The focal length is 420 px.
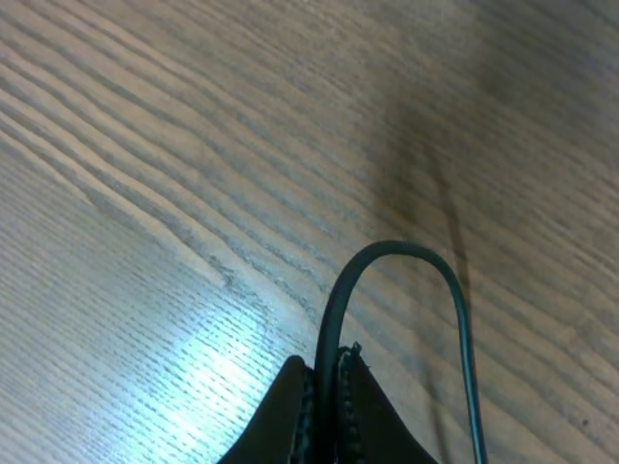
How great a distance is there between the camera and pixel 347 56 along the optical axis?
0.192 meters

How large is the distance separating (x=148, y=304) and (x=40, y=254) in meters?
0.060

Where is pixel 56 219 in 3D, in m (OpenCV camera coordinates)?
(-0.124, -0.006, 0.207)

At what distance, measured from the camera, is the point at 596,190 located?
0.185 meters

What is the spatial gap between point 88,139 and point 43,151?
2.4 centimetres

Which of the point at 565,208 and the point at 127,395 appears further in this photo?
the point at 127,395

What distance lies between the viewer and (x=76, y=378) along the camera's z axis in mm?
210

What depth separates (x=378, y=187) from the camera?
193 millimetres

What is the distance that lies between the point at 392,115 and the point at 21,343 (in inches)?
8.41

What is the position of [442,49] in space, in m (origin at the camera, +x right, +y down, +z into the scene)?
(0.061, -0.083, 0.188)

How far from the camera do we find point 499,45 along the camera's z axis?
0.186m

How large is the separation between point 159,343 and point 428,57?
0.609 ft

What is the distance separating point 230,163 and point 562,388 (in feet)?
0.617

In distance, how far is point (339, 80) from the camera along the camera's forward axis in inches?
7.59

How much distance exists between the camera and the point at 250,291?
0.200m

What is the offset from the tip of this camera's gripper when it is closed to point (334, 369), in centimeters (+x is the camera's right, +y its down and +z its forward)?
(0.3, -0.5, -0.9)

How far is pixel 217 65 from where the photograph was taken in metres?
0.197

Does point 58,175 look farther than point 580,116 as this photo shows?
Yes

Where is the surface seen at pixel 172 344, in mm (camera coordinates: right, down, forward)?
(-66, 55, 205)

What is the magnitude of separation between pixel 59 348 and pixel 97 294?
0.034 metres

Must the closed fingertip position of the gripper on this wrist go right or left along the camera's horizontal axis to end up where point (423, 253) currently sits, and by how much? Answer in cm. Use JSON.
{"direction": "right", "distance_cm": 5.0}

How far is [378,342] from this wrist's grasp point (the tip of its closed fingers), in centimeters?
10.7

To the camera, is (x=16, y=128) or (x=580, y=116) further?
(x=16, y=128)

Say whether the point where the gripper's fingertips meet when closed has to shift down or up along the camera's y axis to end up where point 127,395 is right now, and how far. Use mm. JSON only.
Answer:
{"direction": "down", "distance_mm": 47}

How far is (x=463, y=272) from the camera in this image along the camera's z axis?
19.2 centimetres
